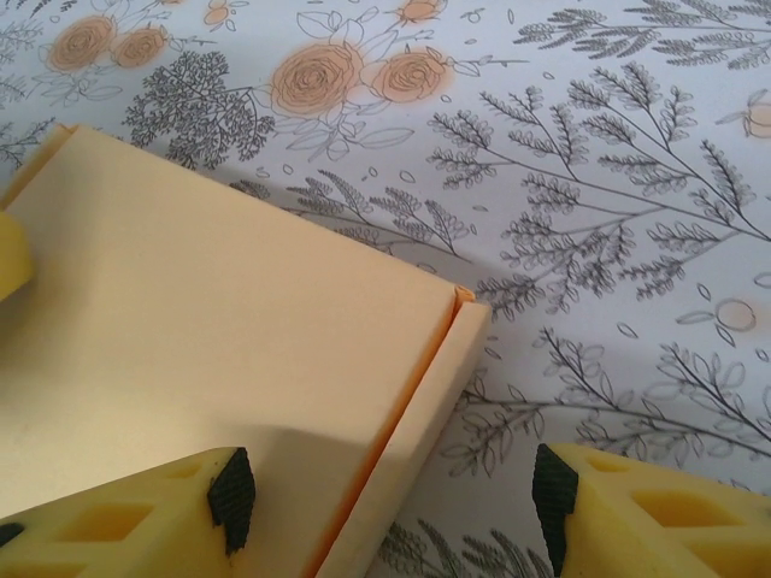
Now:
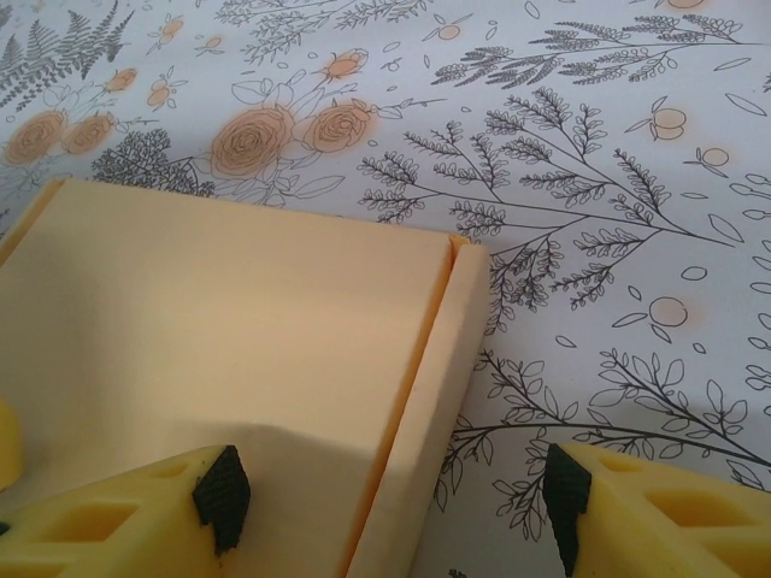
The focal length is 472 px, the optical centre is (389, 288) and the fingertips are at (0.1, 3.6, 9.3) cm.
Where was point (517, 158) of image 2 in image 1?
[598, 136]
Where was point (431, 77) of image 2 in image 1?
[514, 35]
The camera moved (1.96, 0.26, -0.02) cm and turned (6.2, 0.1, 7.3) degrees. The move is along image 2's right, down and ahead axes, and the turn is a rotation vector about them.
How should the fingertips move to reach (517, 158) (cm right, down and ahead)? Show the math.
Match in image 1: (598, 136)
Lens distortion: small
Without the rotation = (598, 136) rotated by (-6.2, -0.1, -7.3) degrees = (573, 166)
Shift in x = 573 − 517 = 56 px
Pixels from centre = 573 − 389 = 184 px
Depth = (focal length × move right − pixels from centre × move ahead) / shift = (472 × 1.96 − 184 × (-0.02)) / 56 = (925.12 − (-3.68)) / 56 = 928.8 / 56 = 16.6 cm
Right of the camera = (x − centre x) × depth / focal length = (517 − 389) × 16.6 / 472 = 4.5 cm
Down from the camera = (y − centre y) × depth / focal length = (158 − 288) × 16.6 / 472 = -4.6 cm
From the fingertips = (right, down, depth) − fingertips = (4.5, -4.6, 16.6) − (0.1, 3.6, 9.3) = (4.4, -8.2, 7.3) cm
Would the fingertips close on that exact spot? no
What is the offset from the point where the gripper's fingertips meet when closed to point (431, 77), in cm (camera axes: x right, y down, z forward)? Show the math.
Match in image 1: (514, 35)
Lens distortion: small
Without the rotation = (514, 35) rotated by (-6.2, -0.1, -7.3) degrees = (478, 85)
Shift in x = 478 − 431 = 47 px
Pixels from centre = 478 − 389 = 89 px
Depth = (focal length × move right − pixels from centre × move ahead) / shift = (472 × 1.96 − 89 × (-0.02)) / 47 = (925.12 − (-1.78)) / 47 = 926.9 / 47 = 19.7 cm
Right of the camera = (x − centre x) × depth / focal length = (431 − 389) × 19.7 / 472 = 1.8 cm
Down from the camera = (y − centre y) × depth / focal length = (77 − 288) × 19.7 / 472 = -8.8 cm
From the fingertips = (right, down, depth) − fingertips = (1.8, -8.8, 19.7) − (0.1, 3.6, 9.3) = (1.7, -12.4, 10.4) cm
Would the fingertips close on that exact spot? no
